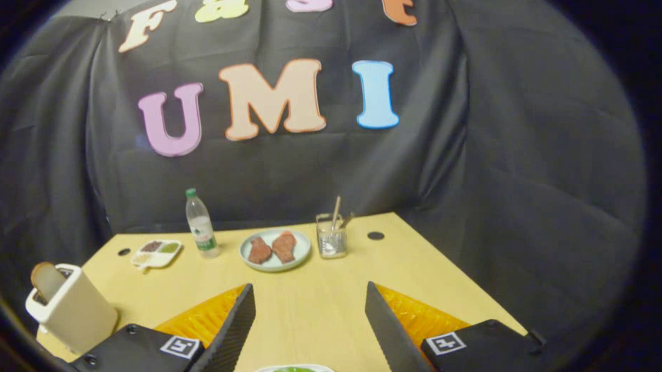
<question>For this image, determine the depth of the surface at (199, 252).</question>
<answer>61.0cm</answer>
<question>From where this photo was taken, how far away is the surface at (288, 192)?</question>
<answer>91.4cm</answer>
<question>Estimate the camera's range to the surface at (460, 228).</question>
<answer>96.3cm</answer>
<question>what depth is the surface at (431, 56) at</question>
<answer>77.6cm</answer>
<question>Determine the distance from the surface at (373, 101) to the surface at (288, 192).</question>
<answer>53.3cm</answer>
<question>Tell me the distance from the viewpoint to the surface at (373, 101).</question>
<answer>84.4cm</answer>
<question>Distance of the surface at (252, 187) relative to the surface at (460, 228)?</question>
<answer>95.6cm</answer>
<question>At what distance from the camera does the surface at (252, 187) appear?</question>
<answer>88.3cm</answer>
